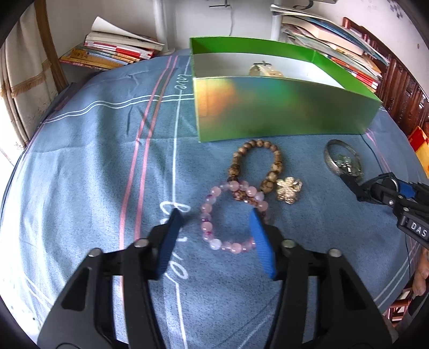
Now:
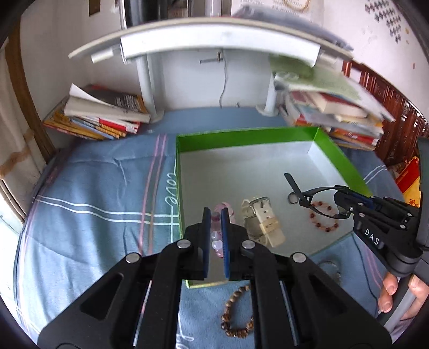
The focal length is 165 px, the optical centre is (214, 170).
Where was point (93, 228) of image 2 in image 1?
[99, 114]
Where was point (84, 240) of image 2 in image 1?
[86, 128]
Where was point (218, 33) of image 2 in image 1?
out of view
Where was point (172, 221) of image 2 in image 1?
[180, 98]
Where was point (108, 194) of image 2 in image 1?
[119, 93]
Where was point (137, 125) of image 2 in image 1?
[150, 52]
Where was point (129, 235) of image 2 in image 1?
[135, 111]
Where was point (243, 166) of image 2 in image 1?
[248, 71]
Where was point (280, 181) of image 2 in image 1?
hidden
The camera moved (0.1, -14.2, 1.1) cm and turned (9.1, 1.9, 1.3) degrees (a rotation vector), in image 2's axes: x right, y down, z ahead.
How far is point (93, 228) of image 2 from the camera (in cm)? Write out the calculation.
Match in image 1: (99, 114)
Lens distortion: too large to triangulate
Estimated depth ≈ 19.8 cm
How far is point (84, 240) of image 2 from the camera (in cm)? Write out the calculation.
Match in image 1: (86, 128)
Lens distortion: too large to triangulate
Estimated depth ≈ 18.4 cm
